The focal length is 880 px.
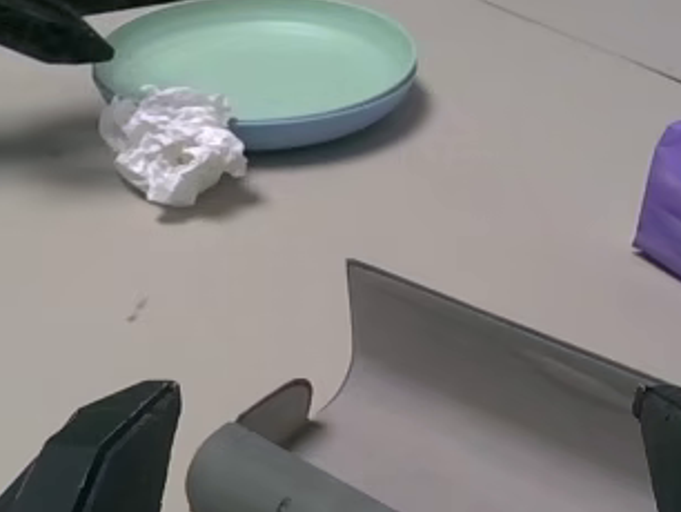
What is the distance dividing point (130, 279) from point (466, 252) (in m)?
0.147

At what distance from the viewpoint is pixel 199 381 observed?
31.2 cm

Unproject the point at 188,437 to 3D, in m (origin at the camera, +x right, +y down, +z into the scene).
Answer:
(-0.050, 0.060, 0.287)

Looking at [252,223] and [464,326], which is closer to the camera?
[464,326]

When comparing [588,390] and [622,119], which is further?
[622,119]

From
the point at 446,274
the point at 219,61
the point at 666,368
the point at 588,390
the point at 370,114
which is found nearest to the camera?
the point at 588,390

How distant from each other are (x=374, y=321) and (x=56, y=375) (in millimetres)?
118

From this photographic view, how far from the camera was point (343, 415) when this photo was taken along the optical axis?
294 mm

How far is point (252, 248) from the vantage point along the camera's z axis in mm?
395

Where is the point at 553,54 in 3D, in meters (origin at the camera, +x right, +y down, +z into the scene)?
(0.148, -0.139, 0.628)

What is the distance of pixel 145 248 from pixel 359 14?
27.3 centimetres

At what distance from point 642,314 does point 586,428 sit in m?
0.107

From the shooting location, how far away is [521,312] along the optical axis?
35.5 centimetres

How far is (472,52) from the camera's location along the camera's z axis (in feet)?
2.068

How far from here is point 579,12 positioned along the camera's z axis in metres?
0.721

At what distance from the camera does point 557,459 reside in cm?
27.5

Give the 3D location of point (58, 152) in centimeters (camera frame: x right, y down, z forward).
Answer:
(-15.2, -5.6, 47.7)

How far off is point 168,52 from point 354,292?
1.081 ft

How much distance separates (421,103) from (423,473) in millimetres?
317

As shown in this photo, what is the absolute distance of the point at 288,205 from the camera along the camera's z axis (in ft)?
1.409

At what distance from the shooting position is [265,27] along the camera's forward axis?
0.603 metres

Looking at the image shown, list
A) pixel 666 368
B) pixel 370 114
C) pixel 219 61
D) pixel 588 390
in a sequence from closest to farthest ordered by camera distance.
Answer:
1. pixel 588 390
2. pixel 666 368
3. pixel 370 114
4. pixel 219 61

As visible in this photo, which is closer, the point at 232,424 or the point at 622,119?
the point at 232,424
